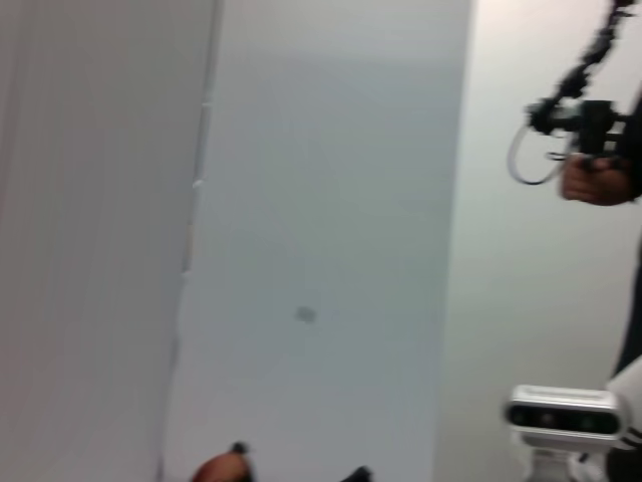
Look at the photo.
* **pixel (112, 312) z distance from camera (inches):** 32
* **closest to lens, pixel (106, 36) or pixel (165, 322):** pixel (106, 36)
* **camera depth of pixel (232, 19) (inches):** 38
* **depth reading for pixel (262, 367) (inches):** 36
